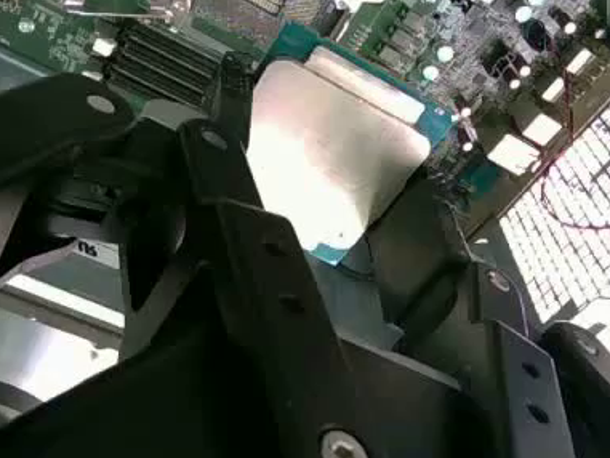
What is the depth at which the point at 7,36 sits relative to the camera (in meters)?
0.315

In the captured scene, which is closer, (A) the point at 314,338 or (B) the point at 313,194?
(A) the point at 314,338

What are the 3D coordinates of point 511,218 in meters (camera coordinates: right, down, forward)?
(0.109, -0.006, 0.342)

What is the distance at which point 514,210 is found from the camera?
342mm

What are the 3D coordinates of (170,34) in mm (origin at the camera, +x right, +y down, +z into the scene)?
(-68, -99, 315)

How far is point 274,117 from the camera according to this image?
0.149m

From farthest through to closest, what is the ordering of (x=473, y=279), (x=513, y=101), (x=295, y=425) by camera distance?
(x=513, y=101), (x=473, y=279), (x=295, y=425)

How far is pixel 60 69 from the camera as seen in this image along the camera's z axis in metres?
0.327

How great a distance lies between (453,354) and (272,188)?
0.066 m

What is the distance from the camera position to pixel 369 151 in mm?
152

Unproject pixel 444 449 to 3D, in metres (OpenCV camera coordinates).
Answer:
(0.017, 0.027, 0.081)

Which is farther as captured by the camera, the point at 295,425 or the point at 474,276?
the point at 474,276

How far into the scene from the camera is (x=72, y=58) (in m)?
0.323

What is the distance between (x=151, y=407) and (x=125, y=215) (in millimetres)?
46

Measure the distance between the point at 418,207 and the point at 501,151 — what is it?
200mm

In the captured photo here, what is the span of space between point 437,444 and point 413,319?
5.0 centimetres

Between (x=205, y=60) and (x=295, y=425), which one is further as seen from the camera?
(x=205, y=60)

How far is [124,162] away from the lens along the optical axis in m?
0.101

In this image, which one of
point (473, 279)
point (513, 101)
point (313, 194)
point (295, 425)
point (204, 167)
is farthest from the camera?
point (513, 101)

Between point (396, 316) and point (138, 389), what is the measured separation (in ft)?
0.258

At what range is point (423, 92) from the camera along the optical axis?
339 mm

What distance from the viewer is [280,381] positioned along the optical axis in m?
0.067
